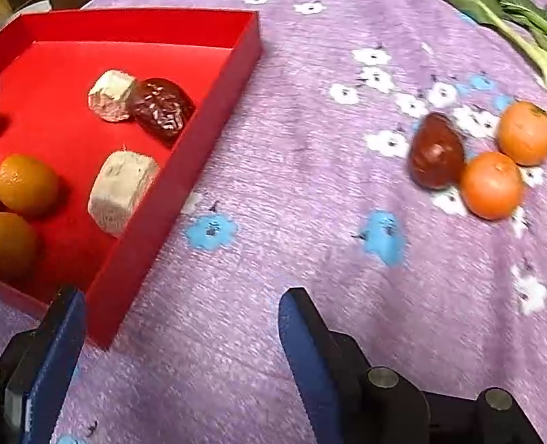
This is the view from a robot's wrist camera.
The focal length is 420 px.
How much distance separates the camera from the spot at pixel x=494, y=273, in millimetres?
174 mm
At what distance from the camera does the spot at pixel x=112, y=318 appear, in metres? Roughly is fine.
0.16 m
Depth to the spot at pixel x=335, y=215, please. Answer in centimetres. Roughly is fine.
20 cm
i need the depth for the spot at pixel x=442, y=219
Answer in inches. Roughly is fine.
8 in
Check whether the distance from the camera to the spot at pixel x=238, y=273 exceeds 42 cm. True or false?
false
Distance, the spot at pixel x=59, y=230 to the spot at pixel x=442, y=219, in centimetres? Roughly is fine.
20 cm
